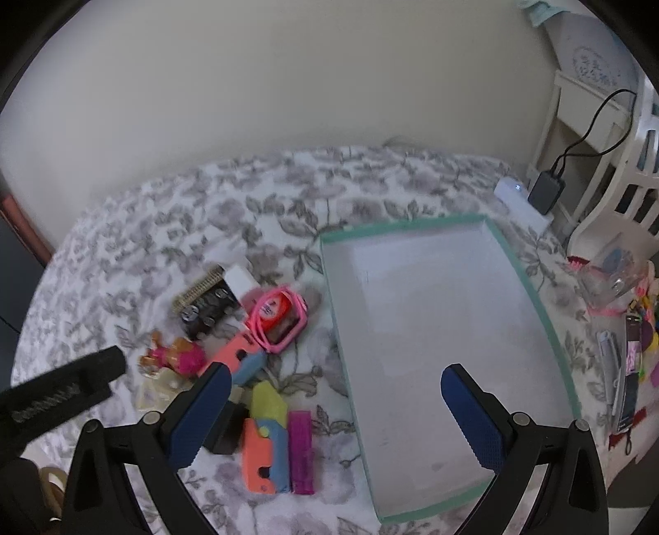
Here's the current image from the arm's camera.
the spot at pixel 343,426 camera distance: 8.0 in.
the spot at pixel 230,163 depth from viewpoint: 18.0 in.
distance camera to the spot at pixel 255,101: 15.0 in.
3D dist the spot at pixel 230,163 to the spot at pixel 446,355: 20.6 in.
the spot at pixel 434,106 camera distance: 14.8 in.
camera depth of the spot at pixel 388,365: 9.0 in.
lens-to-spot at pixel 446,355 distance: 8.9 in.
